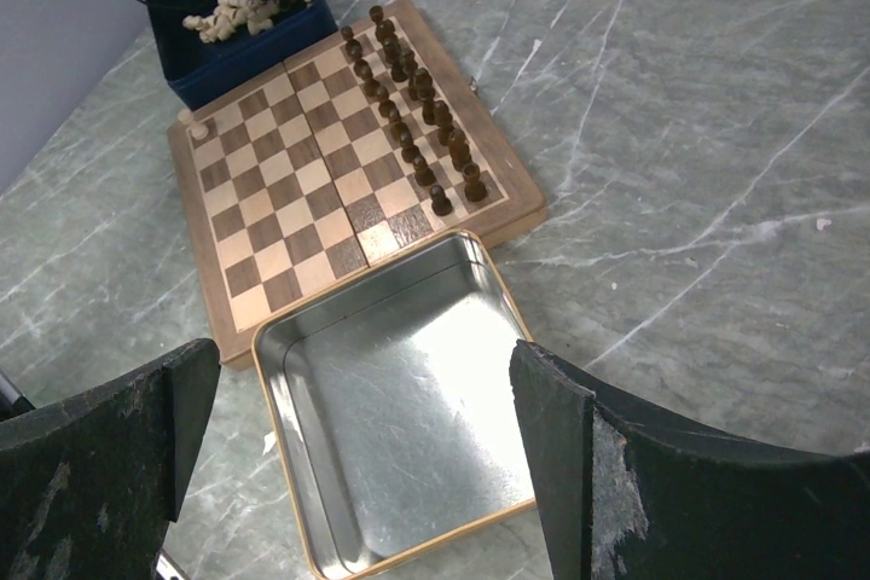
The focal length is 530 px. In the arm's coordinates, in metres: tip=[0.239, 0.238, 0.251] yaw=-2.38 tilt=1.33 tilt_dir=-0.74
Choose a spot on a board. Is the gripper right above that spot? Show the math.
Board: pixel (307, 204)
Where the gripper would land: (474, 461)
Gap right in the picture ≈ -0.125 m
Gap up in the picture ≈ 0.215 m
Picture right, in the arm's axes = (cos(yaw), sin(yaw)) = (cos(-2.38), sin(-2.38)) = (-0.724, -0.690)
Picture up, in the arm's axes = (-sin(yaw), cos(yaw)) = (0.690, -0.724)
Move = gap right × picture right + gap up × picture up = -0.125 × (-0.724, -0.690) + 0.215 × (0.690, -0.724) = (0.239, -0.069) m
Target = tip + move = (0.239, 0.238) + (0.239, -0.069) = (0.478, 0.169) m
Length of the move = √(0.239² + (-0.069)²) = 0.249 m
Lined up (within 0.02 m)? 0.249 ≥ 0.02, so no
